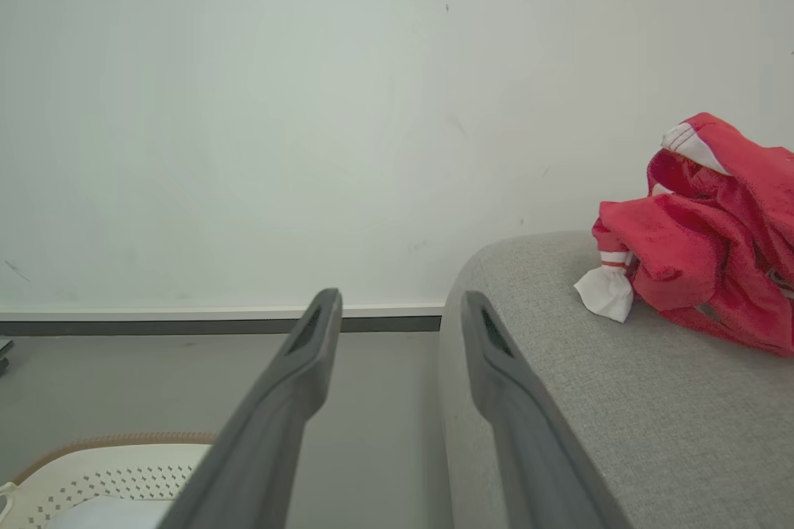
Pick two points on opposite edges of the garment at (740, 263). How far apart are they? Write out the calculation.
Physical span ~ 13.2 cm
Edges: (718, 336), (776, 148)
Span in pixels = sqrt((776 - 718)**2 + (336 - 148)**2) = 197 px
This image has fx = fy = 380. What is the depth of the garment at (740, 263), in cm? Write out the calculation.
Distance = focal length * physical span / span in pixels = 380 * 13.2 / 197 = 25.5 cm
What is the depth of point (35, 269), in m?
0.77
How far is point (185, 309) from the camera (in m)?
0.82
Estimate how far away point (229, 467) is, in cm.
6.0
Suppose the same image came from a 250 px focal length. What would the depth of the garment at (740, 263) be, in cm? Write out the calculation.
Distance = focal length * physical span / span in pixels = 250 * 13.2 / 197 = 16.8 cm
